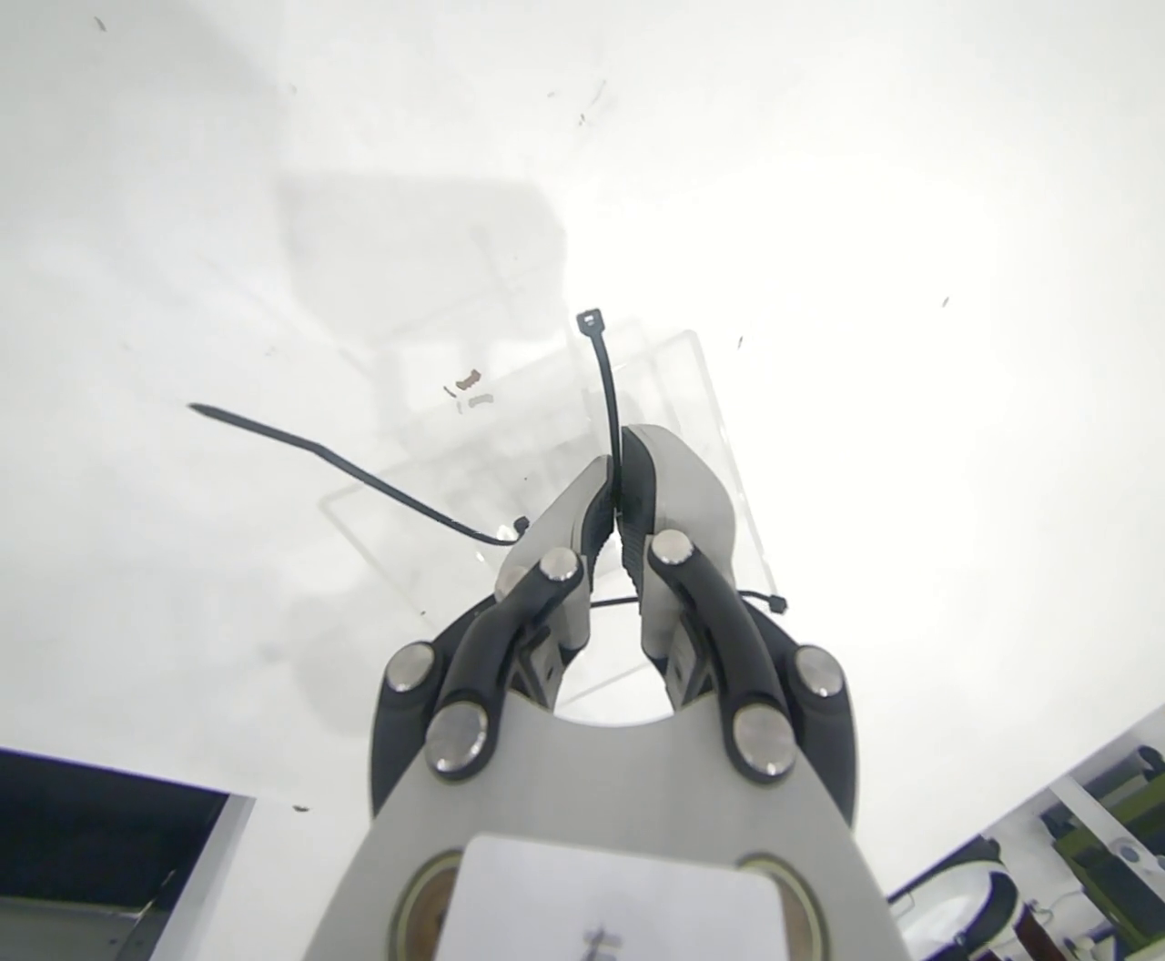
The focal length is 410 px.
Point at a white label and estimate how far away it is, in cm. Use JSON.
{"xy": [523, 899], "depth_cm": 4.4}
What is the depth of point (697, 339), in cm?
13.2
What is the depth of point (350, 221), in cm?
10.4
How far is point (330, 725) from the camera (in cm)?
16.5
